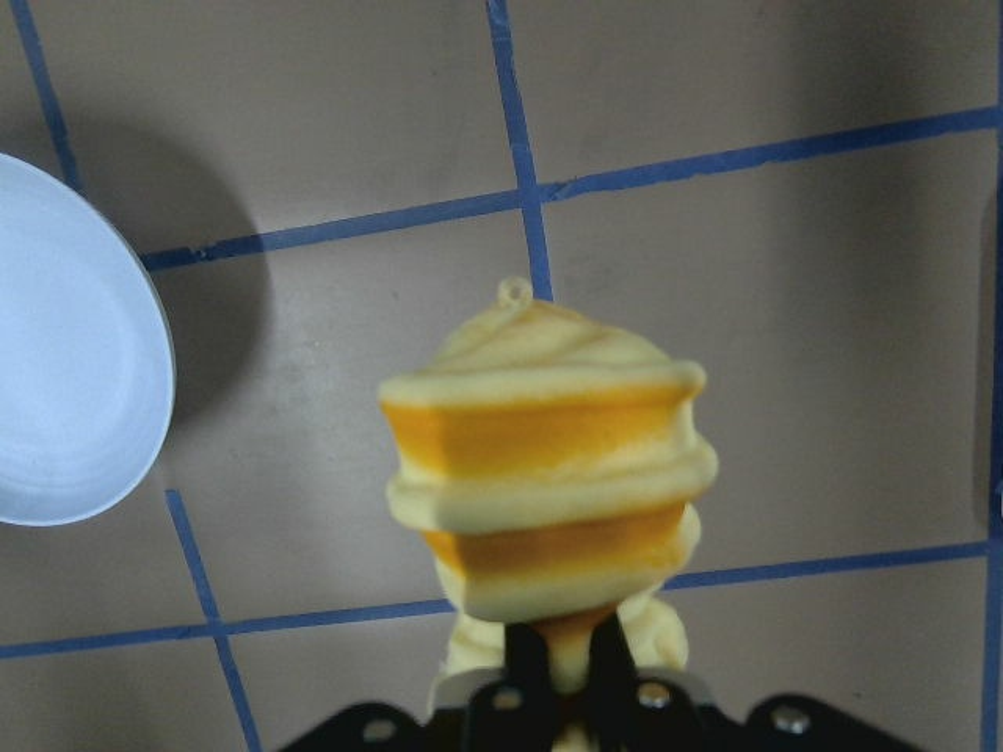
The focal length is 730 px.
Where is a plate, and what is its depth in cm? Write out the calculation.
Location: (85, 336)
Endpoints: (87, 204), (87, 516)
Size in the image = 516 - 204 = 312 px
True size ~ 17.6 cm
Depth = focal length * true size / size in the image = 730 * 17.6 / 312 = 41.2 cm
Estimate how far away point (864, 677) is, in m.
0.458
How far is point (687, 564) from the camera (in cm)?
44.3
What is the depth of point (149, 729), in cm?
51.4
